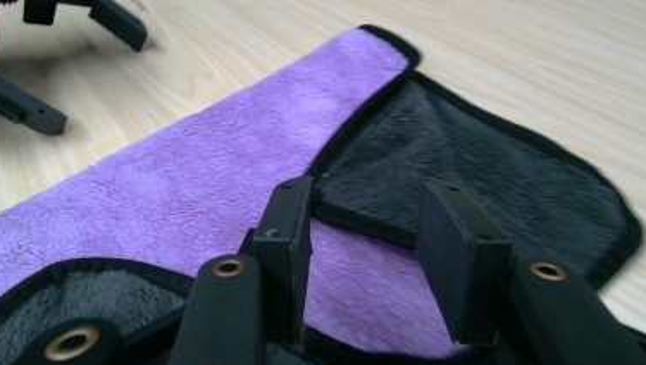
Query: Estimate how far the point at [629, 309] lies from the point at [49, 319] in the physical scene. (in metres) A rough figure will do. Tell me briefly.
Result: Straight line: 0.21m.
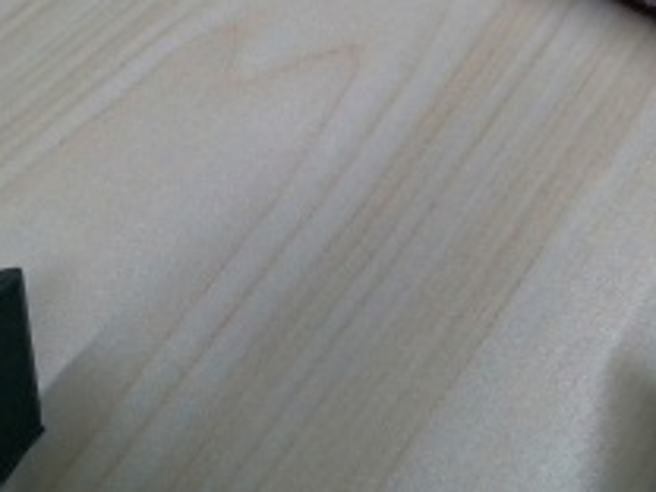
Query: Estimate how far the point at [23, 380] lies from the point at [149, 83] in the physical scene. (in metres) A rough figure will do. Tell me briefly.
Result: Straight line: 0.06m.
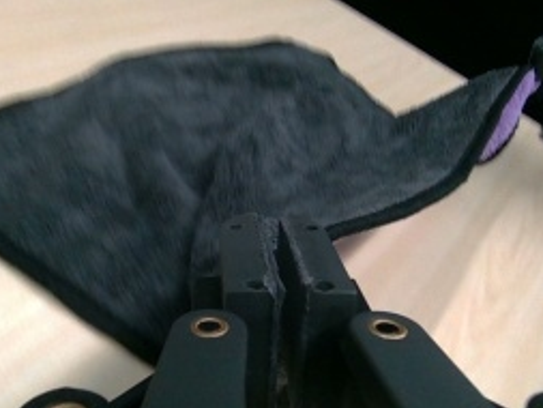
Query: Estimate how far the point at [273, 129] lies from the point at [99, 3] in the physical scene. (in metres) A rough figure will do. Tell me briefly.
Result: Straight line: 0.21m.
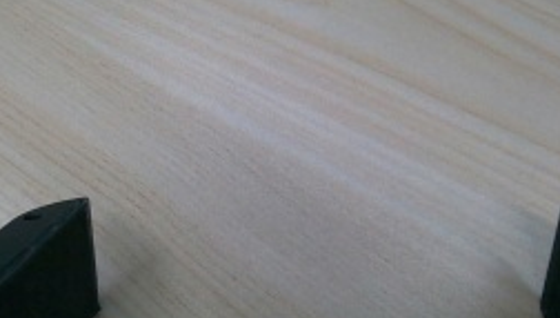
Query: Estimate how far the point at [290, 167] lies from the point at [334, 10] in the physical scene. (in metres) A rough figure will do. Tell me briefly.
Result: Straight line: 0.05m.
